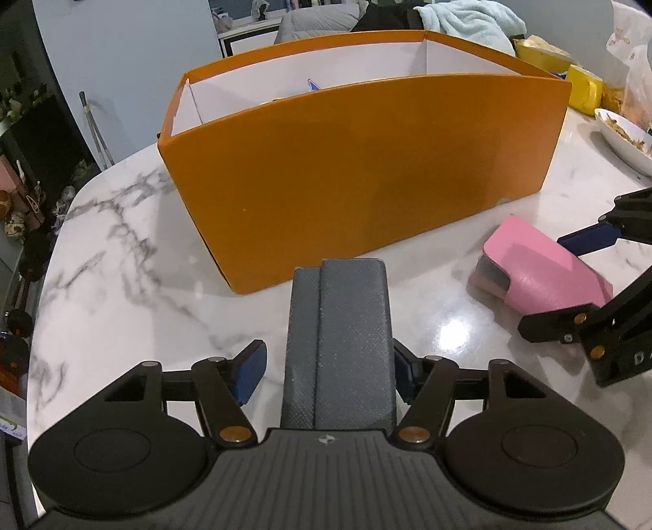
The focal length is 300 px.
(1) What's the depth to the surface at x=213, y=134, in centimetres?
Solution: 11.6 centimetres
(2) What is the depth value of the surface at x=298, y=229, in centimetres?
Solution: 17.3 centimetres
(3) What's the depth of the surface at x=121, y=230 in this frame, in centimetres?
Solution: 27.5 centimetres
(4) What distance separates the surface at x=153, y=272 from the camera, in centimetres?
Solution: 22.7 centimetres
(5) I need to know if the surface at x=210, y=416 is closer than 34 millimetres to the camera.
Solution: nope
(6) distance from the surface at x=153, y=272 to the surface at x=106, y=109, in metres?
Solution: 1.675 metres
